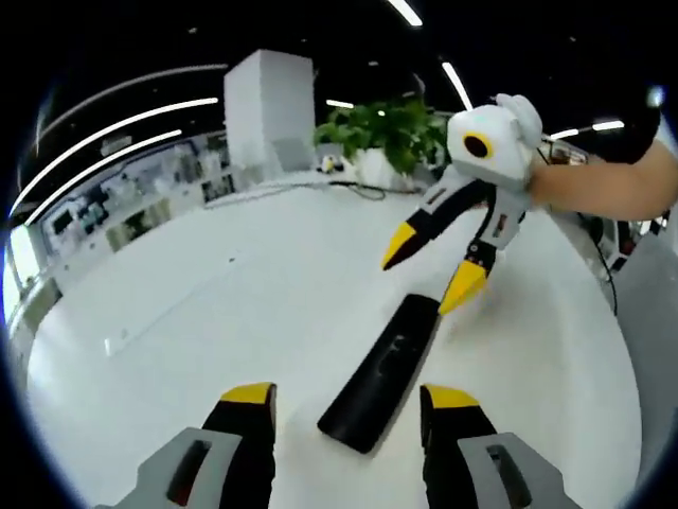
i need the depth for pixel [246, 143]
2661 mm
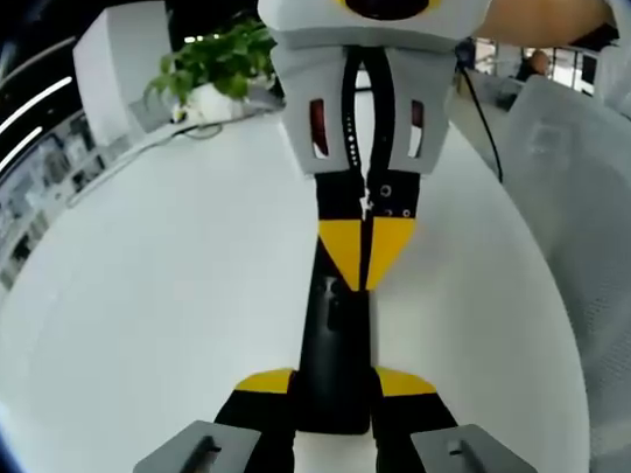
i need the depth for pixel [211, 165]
383 mm
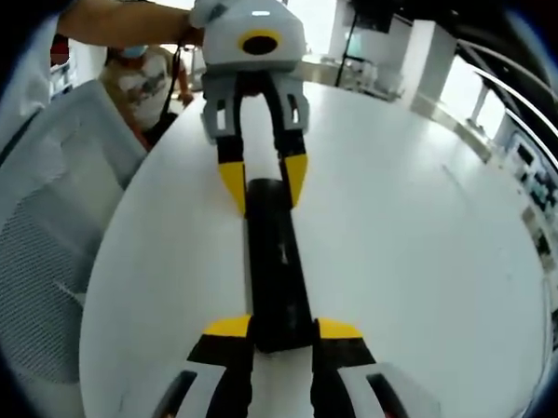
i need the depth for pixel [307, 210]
189 mm
